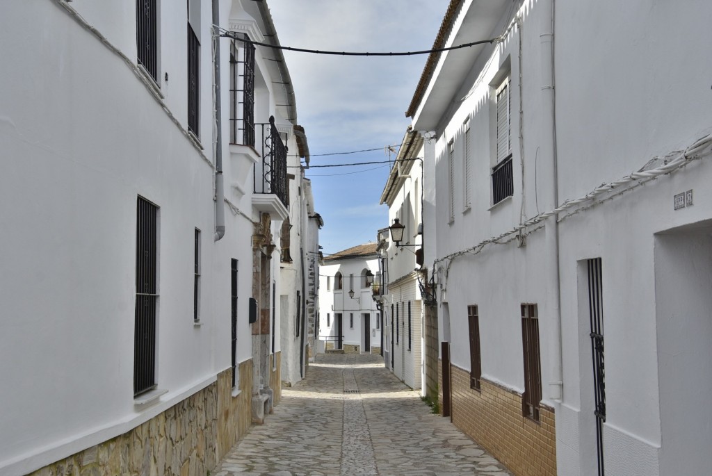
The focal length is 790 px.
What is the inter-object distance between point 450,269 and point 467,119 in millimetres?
2953

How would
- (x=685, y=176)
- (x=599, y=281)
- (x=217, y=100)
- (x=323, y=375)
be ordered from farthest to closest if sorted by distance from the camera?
(x=323, y=375) → (x=217, y=100) → (x=599, y=281) → (x=685, y=176)

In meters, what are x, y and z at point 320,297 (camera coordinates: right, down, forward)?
(-2.44, 4.10, 54.94)

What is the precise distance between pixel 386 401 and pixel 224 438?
836cm

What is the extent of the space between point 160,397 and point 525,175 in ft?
14.7

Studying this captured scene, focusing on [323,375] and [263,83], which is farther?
[323,375]

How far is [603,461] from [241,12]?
8.03 metres

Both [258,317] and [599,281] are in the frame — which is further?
[258,317]

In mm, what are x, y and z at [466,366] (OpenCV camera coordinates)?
(1753, 2034, 12508)

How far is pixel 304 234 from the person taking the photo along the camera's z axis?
2912cm

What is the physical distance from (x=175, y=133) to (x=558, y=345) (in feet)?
13.8

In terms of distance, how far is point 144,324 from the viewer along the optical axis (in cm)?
648

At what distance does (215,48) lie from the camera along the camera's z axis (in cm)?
987

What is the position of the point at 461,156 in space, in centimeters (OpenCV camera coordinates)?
(170, -132, 1275)

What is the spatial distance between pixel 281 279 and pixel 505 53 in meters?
13.5

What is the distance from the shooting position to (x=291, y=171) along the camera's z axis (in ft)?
75.4

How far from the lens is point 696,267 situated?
5.27 meters

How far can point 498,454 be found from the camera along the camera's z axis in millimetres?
10141

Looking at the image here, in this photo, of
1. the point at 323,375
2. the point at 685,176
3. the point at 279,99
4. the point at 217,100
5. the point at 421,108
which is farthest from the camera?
the point at 323,375

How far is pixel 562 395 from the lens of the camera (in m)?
7.49

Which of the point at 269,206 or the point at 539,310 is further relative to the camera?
the point at 269,206

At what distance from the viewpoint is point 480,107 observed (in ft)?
36.4

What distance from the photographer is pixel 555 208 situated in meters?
7.55
